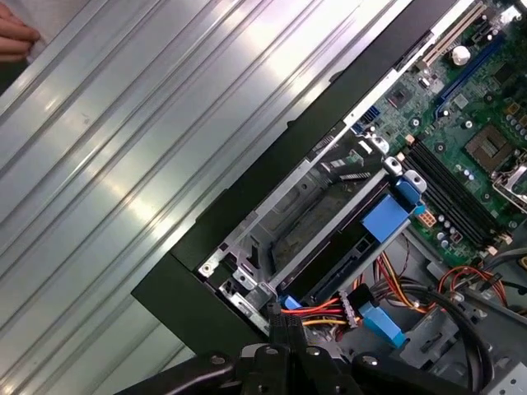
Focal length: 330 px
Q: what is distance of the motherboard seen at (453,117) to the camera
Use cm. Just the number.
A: 35.8
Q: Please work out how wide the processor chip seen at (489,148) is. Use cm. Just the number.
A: 4.3
